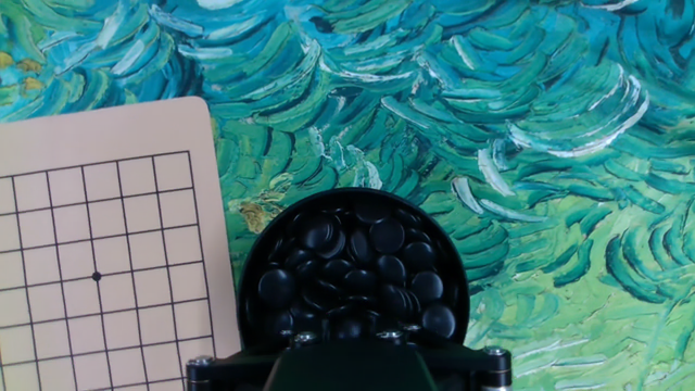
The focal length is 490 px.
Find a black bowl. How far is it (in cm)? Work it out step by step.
Position in the image: (355, 227)
Edge pixels: (243, 269), (461, 264)
Size in pixels = √((461 − 243)² + (269 − 264)²) = 218 px
Real size ≈ 12.4 cm
Distance = focal length × real size ÷ size in pixels = 490 × 12.4 ÷ 218 = 27.9 cm
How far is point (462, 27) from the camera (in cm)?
32.3
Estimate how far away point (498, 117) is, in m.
0.32
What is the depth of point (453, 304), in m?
0.28
